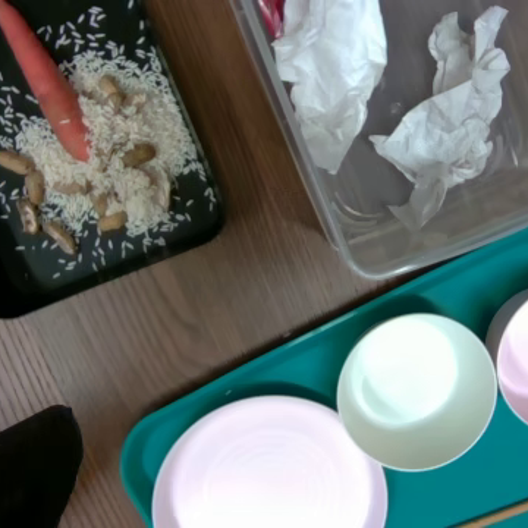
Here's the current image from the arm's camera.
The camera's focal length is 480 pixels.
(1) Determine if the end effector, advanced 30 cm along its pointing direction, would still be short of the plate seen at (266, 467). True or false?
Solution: False
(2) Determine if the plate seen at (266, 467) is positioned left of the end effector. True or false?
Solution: True
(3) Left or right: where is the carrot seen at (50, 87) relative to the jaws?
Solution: Left
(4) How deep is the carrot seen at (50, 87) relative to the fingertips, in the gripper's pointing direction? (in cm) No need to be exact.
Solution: 27 cm
